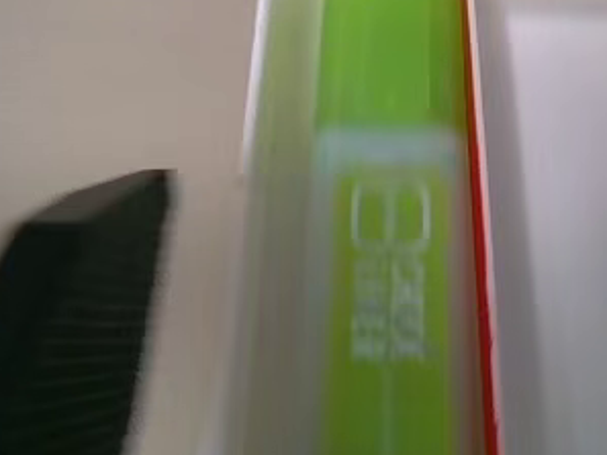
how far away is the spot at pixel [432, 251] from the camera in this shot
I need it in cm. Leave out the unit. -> 12.3
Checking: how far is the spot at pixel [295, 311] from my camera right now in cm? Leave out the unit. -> 12.8
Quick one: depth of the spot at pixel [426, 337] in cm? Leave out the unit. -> 11.7
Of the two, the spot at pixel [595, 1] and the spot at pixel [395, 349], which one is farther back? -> spot at pixel [595, 1]
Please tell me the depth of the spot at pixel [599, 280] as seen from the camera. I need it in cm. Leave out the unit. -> 13.4
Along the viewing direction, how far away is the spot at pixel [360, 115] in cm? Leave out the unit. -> 13.4
